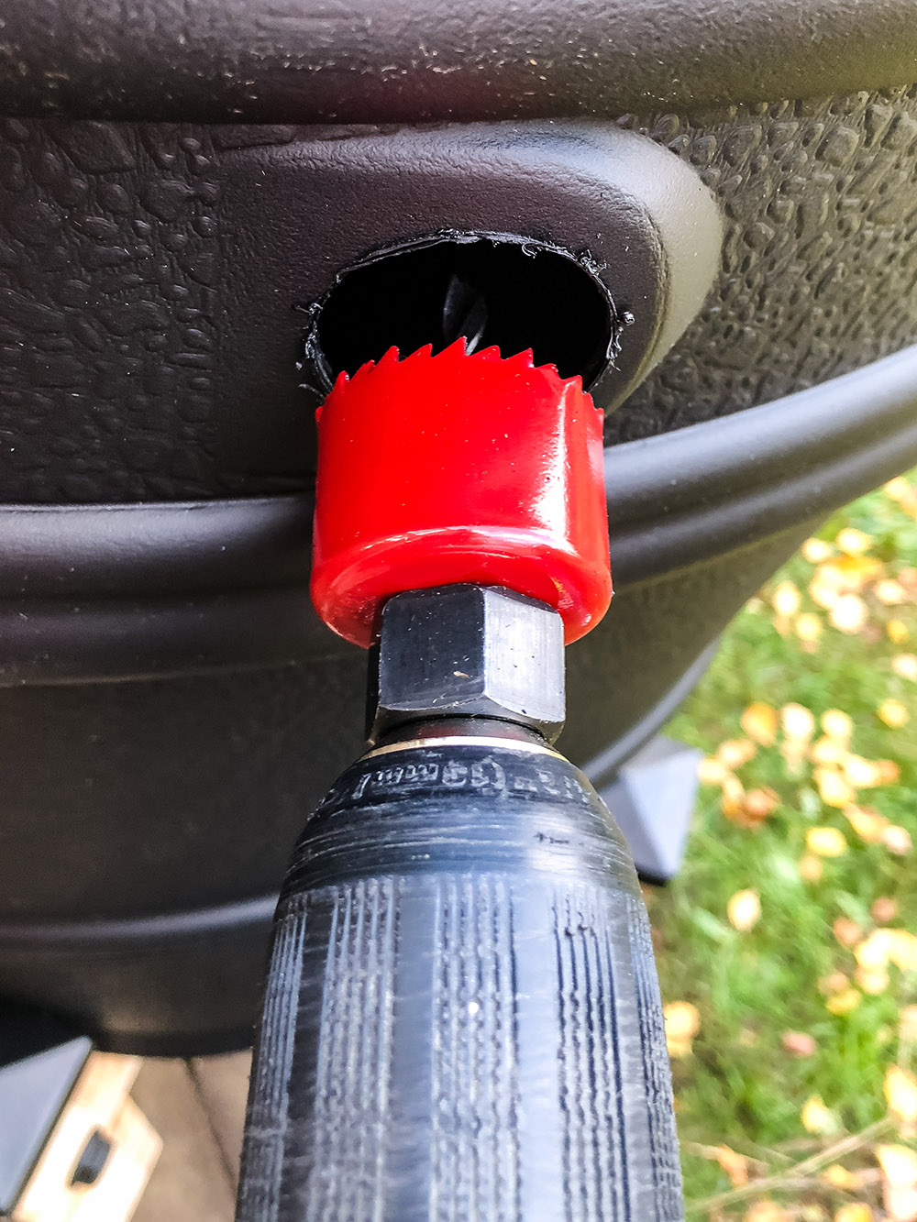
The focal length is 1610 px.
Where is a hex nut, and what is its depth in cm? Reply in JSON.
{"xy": [469, 659], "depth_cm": 16.6}
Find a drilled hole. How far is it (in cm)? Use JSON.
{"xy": [466, 305], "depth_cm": 19.8}
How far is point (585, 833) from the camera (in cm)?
15.6
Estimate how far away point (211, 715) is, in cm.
24.2
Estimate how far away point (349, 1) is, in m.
0.147
